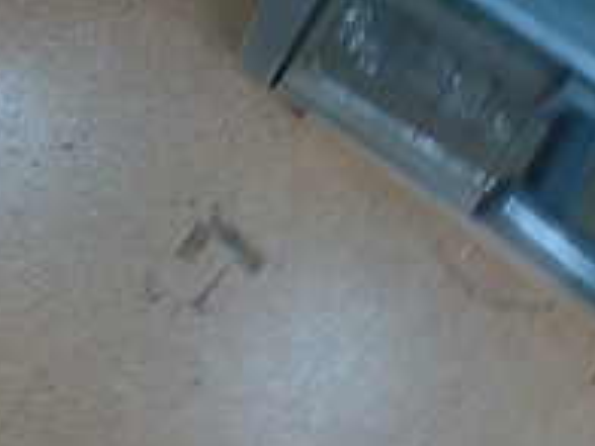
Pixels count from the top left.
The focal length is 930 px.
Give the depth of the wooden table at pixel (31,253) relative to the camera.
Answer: Around 20.1 inches.
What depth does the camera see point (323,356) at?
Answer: Somewhere near 20.8 inches.
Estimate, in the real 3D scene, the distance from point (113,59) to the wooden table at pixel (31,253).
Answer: It comes to 4.6 inches.
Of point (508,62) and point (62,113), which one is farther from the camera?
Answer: Point (62,113) is further.
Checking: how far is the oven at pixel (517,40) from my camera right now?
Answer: Roughly 11.2 inches.
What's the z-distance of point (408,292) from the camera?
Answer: Estimated at 20.9 inches.
